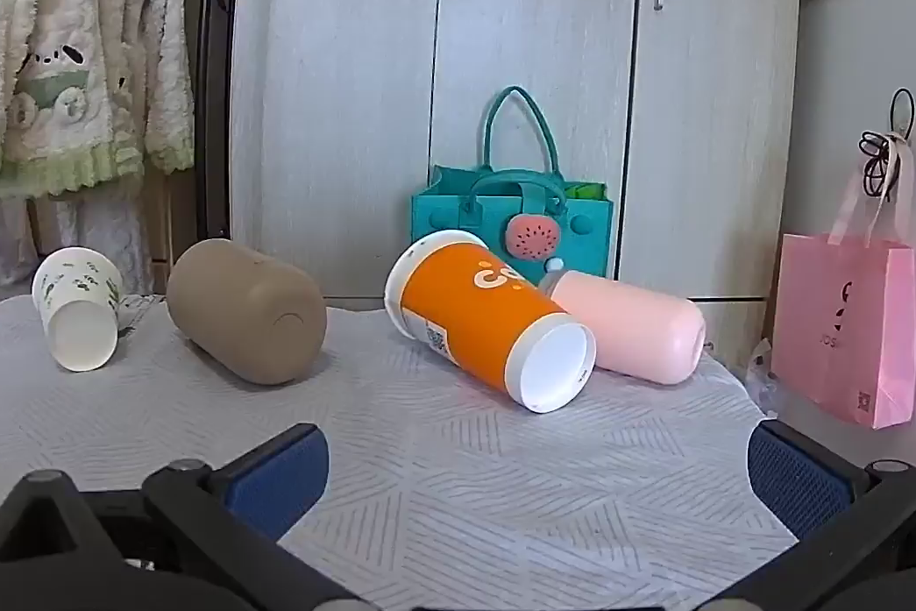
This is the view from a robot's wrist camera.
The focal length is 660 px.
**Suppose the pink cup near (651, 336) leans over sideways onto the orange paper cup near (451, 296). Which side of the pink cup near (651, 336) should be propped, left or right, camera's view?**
left

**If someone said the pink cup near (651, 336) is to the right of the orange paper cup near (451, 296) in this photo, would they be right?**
yes

